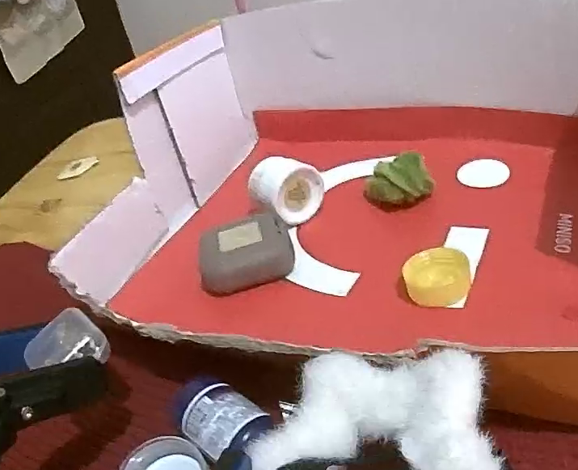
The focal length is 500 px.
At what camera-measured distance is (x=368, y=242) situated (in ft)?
0.86

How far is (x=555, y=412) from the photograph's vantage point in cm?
14.4

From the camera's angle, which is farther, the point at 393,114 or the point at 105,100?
the point at 105,100

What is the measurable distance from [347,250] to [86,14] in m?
1.61

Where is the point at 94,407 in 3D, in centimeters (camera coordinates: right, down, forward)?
(-9.9, 8.0, 22.4)

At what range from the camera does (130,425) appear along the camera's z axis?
0.21 m

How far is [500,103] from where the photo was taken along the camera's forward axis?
11.51 inches

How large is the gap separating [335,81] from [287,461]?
285 mm

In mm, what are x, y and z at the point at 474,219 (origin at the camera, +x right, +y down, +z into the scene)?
(99, -10, 256)

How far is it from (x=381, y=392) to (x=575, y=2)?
25.2 centimetres

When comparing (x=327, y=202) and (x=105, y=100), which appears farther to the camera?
(x=105, y=100)

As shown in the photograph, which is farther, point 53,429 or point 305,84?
point 305,84

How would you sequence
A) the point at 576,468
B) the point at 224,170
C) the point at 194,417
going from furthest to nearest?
the point at 224,170 → the point at 194,417 → the point at 576,468

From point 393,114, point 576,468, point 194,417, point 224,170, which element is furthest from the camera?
point 224,170

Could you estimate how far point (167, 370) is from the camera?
0.23 metres

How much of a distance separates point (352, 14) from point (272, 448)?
28.2cm

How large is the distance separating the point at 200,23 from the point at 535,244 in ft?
5.01

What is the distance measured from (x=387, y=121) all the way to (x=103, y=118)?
4.911 ft

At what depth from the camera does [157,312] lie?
25.6 centimetres

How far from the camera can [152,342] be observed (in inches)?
9.82

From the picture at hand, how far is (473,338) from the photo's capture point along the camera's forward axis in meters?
0.19

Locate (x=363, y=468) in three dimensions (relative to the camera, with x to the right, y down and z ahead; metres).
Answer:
(0.017, 0.056, 0.110)

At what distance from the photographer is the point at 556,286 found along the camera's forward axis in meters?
0.20
